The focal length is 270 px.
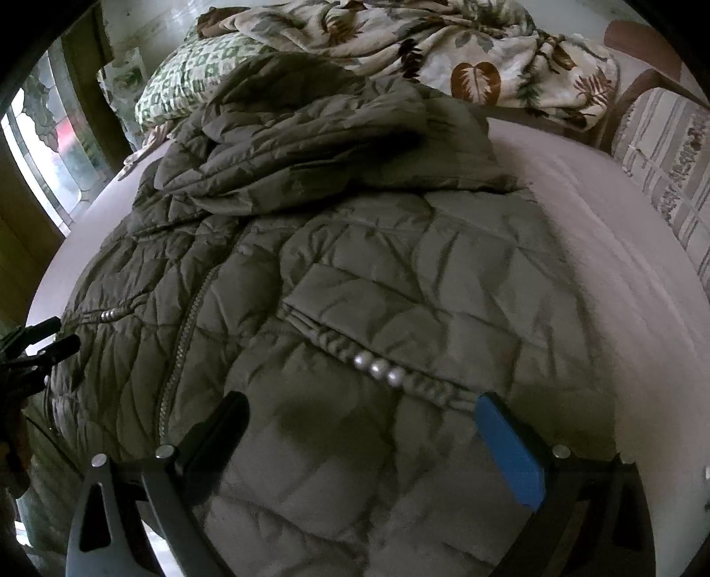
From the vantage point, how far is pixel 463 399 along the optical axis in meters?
0.125

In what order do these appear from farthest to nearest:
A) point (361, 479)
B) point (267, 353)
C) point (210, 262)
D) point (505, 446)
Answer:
point (210, 262) > point (267, 353) > point (361, 479) > point (505, 446)

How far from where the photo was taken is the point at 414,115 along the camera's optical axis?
191 millimetres

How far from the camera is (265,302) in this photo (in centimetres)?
16.3

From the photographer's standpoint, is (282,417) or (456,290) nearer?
(282,417)

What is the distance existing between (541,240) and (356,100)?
0.203 metres

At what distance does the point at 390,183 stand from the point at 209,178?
0.150m

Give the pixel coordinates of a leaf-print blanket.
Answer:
[444, 49]

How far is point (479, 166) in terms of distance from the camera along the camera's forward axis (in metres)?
0.208

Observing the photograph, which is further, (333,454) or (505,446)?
(333,454)

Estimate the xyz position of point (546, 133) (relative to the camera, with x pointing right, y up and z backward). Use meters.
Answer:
(0.400, 0.374, -0.390)

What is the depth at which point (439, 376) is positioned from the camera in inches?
5.21

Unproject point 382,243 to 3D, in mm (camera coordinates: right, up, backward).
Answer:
(15, 44, -181)

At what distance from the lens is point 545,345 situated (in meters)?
0.131

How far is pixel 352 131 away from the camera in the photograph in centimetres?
17.0

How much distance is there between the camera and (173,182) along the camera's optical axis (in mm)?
189

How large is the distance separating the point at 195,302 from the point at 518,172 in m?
0.389

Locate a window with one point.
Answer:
(45, 147)

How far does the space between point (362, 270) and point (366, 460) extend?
0.111 meters
